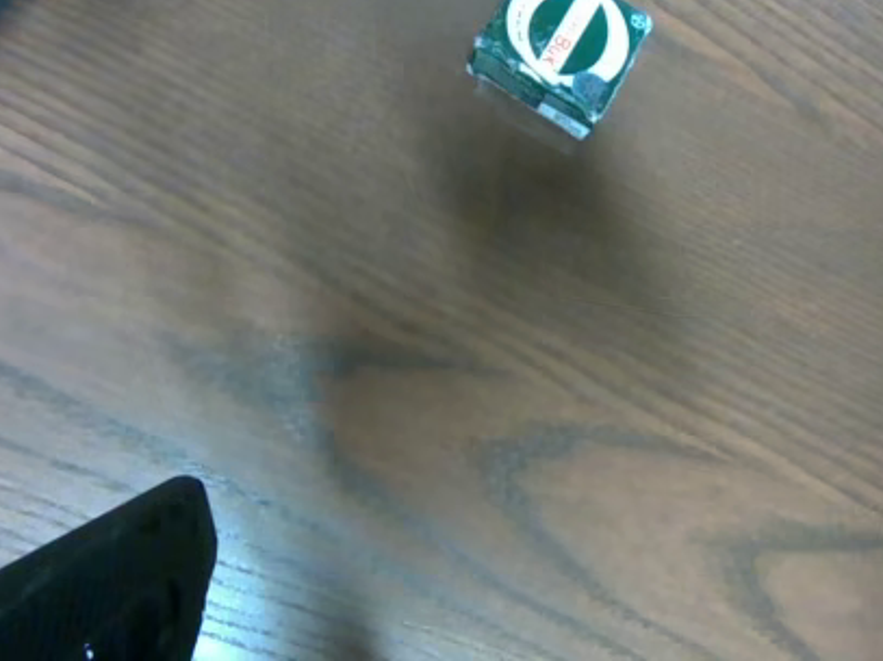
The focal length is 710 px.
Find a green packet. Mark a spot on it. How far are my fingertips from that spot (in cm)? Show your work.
Where the fingertips would meet: at (540, 521), depth: about 9.5 cm
Green packet: at (565, 33), depth: about 30.6 cm
Forward = object depth - fingertip depth = 30.6 - 9.5 = 21.1 cm
Right of the fingertips: about 0.9 cm
Down from the fingertips: about -13.8 cm
Straight-line distance = sqrt(forward^2 + right^2 + down^2) = sqrt(21.1^2 + 0.9^2 + (-13.8)^2) = 25.2 cm
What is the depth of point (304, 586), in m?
0.248
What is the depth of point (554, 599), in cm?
27.2
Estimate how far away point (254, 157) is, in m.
0.279
